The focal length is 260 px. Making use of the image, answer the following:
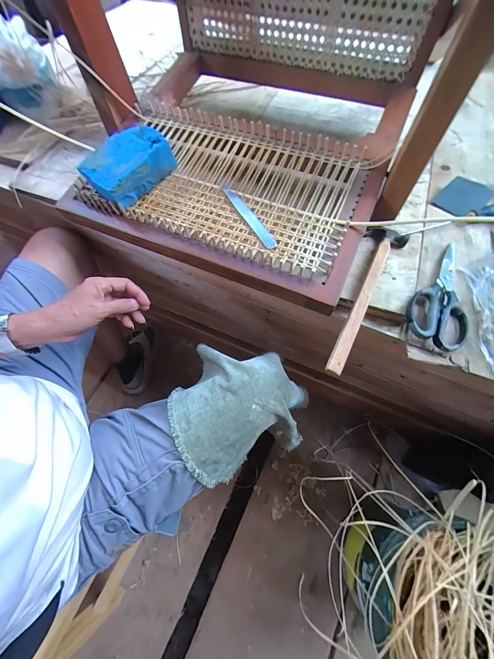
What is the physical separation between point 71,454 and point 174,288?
38.8 cm

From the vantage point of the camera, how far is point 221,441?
342mm

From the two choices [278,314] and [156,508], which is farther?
[278,314]

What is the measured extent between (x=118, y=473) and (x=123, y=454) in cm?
2.4

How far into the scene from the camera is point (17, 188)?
1.671 ft

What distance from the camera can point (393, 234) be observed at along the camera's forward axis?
42.3cm

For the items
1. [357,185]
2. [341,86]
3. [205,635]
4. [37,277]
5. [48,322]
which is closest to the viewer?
[48,322]

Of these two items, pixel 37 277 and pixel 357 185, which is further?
pixel 37 277

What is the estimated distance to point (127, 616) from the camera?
2.057 ft

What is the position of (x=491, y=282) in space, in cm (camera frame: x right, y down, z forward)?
(36.1, -6.9, 37.8)

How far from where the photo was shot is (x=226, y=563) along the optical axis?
26.51 inches

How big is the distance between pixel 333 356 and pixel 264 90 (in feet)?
2.529

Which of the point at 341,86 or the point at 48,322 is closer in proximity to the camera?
the point at 48,322

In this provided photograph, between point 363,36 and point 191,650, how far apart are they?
1.362 m

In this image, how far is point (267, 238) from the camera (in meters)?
0.385

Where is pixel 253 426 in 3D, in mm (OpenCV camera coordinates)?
(9, 135, 353)

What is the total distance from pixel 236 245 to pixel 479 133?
0.694 m

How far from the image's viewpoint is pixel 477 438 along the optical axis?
0.552 m

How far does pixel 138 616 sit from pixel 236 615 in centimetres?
24.1

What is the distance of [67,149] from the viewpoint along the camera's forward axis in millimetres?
555

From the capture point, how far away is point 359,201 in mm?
399

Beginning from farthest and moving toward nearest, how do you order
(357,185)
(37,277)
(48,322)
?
(37,277) > (357,185) > (48,322)

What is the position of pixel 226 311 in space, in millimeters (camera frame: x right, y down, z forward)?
(-47, -41, 597)
